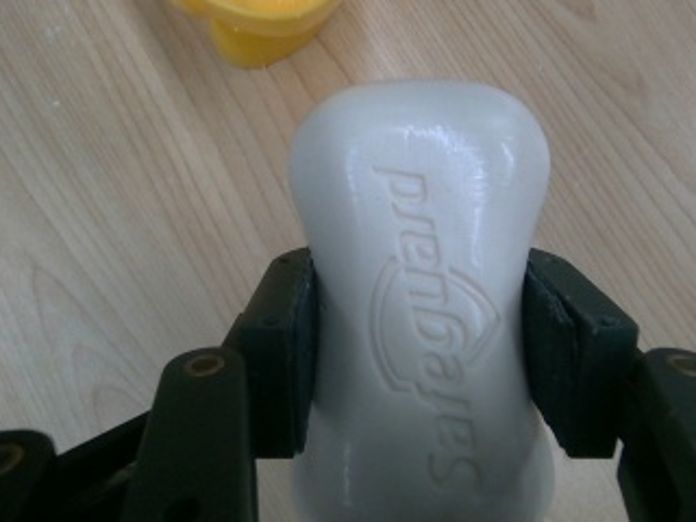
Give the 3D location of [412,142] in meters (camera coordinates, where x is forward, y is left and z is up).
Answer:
(0.067, -0.009, 0.017)

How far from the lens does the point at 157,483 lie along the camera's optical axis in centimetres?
5.0

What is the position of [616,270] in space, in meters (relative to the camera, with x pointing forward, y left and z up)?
(0.166, -0.098, -0.004)

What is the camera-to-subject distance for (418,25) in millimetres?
178

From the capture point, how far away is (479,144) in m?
0.068

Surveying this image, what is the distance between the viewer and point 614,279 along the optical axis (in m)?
0.166

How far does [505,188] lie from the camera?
6.9 cm

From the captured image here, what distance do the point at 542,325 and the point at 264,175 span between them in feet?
0.398

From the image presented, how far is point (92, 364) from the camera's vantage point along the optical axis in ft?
0.535

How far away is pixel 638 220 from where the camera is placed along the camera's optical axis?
0.553 feet

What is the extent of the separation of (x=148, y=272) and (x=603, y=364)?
146mm

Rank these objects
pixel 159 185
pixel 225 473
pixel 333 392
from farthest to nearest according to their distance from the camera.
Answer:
pixel 159 185 → pixel 333 392 → pixel 225 473

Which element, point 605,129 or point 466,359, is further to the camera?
point 605,129

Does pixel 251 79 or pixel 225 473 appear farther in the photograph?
pixel 251 79

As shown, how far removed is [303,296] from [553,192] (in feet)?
0.424

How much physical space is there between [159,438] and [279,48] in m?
0.145

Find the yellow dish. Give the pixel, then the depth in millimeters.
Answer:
[255, 25], 127 millimeters

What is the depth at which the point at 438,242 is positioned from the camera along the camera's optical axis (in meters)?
0.067
